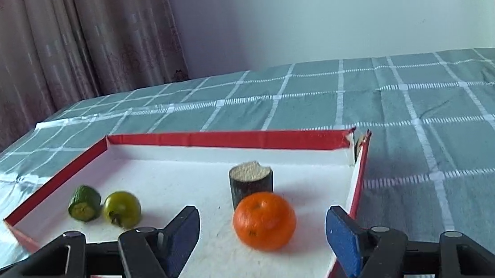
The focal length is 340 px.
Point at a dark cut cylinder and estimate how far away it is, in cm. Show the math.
Location: (251, 184)
Edge pixels: (230, 186), (272, 180)
Apparent span = sqrt((272 - 230)^2 + (186 - 180)^2) = 42 px
Actual span ≈ 3.4 cm
Depth = focal length * actual span / apparent span = 340 * 3.4 / 42 = 27.5 cm
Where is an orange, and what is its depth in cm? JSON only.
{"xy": [264, 220], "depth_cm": 21.7}
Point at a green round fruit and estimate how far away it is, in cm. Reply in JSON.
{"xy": [122, 207], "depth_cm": 26.7}
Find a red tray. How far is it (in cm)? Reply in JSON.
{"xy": [57, 188], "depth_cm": 33.3}
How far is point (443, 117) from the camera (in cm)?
34.3
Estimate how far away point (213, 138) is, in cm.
34.9
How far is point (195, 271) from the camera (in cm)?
22.4
